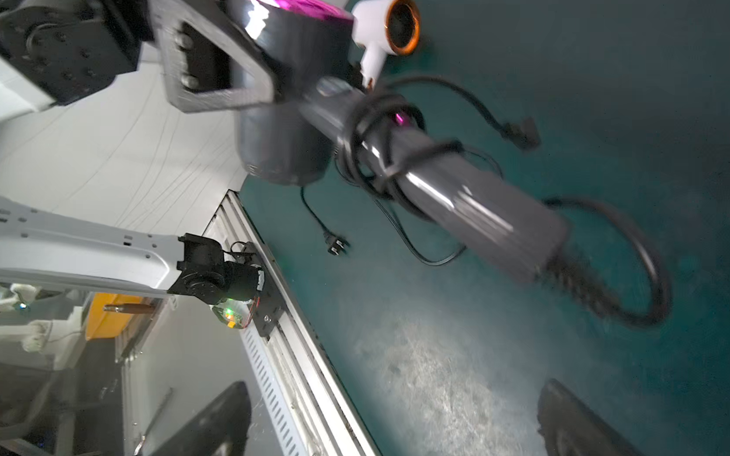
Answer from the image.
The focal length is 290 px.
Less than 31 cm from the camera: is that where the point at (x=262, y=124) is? yep
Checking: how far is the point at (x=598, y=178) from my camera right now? approx. 27.6 cm
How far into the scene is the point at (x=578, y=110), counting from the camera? approx. 30.7 cm
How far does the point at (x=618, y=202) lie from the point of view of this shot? approx. 26.0 cm
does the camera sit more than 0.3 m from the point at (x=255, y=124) nope
